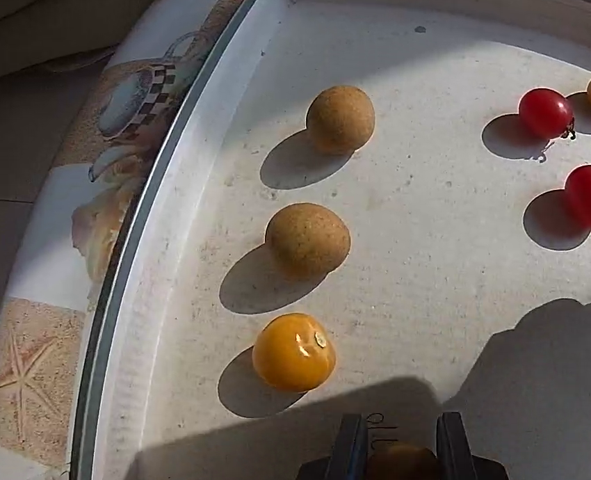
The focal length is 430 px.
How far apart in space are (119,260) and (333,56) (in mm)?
133

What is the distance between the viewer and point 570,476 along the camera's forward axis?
104mm

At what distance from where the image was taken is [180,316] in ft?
0.505

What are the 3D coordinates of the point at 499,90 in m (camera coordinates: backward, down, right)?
(-0.170, -0.071, 0.086)

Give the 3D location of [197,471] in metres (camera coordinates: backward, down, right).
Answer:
(-0.131, 0.076, -0.038)

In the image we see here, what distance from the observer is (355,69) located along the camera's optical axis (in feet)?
0.612

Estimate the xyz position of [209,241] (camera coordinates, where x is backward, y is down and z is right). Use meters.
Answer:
(-0.164, 0.000, -0.033)

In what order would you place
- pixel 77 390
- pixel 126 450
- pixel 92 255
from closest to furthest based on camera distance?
pixel 126 450, pixel 77 390, pixel 92 255

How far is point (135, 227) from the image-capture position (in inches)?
5.31

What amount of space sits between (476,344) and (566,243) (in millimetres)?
54

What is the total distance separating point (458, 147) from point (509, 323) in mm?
73

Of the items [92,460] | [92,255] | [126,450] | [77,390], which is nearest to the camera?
[92,460]

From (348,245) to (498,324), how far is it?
57 mm

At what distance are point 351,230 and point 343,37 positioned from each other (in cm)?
10.9

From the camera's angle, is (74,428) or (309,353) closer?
(309,353)

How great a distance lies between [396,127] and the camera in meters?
0.168

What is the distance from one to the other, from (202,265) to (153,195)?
34mm

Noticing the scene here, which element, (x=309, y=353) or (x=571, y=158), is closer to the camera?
(x=309, y=353)

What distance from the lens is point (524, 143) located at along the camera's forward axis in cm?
15.6

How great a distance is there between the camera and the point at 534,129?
148 millimetres

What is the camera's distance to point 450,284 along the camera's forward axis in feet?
0.452

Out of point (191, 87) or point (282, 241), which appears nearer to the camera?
point (282, 241)

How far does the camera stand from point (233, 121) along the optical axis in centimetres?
18.7
